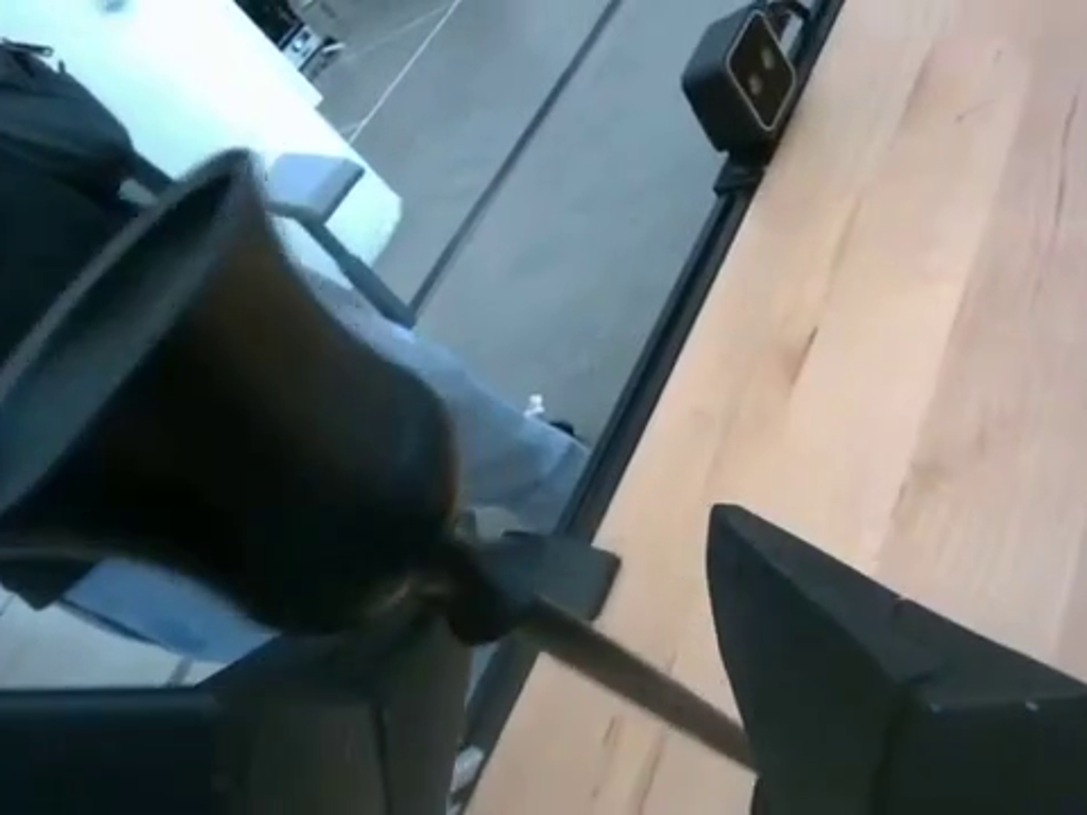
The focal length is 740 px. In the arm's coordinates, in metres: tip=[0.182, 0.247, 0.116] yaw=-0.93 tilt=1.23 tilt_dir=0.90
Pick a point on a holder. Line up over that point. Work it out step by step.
Holder: at (200, 419)
Where the gripper would land: (875, 777)
Error right in the picture: about 0.008 m (measured parallel to the ground, though from here the point appears left of the landing spot)
Error up in the picture: about -0.031 m (measured parallel to the ground, though from here the point appears above the landing spot)
Picture right, in the arm's axes = (cos(yaw), sin(yaw)) = (cos(-0.93), sin(-0.93)) = (0.598, -0.802)
Picture up, in the arm's axes = (-sin(yaw), cos(yaw)) = (0.802, 0.598)
Move = error right * picture right + error up * picture up = 0.008 * (0.598, -0.802) + (-0.031) * (0.802, 0.598) = (-0.020, -0.025) m
Goal = tip + move = (0.182, 0.247) + (-0.020, -0.025) = (0.162, 0.222) m
Distance to move = sqrt((-0.020)^2 + (-0.025)^2) = 0.032 m
Lined up before the move (within 0.02 m)? 0.032 >= 0.02, so no
